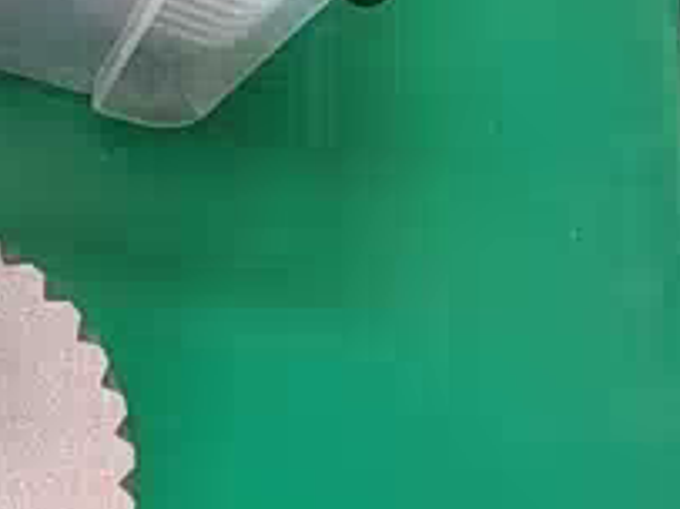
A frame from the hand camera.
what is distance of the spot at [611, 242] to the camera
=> That's 39.4 centimetres.
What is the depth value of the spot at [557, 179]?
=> Somewhere near 38.5 centimetres.
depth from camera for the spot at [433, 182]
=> It's 33.8 centimetres away.
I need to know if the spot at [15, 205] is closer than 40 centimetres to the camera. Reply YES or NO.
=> YES
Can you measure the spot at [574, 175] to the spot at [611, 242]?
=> Looks like 4.0 centimetres.
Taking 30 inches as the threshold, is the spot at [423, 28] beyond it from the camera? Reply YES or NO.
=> NO
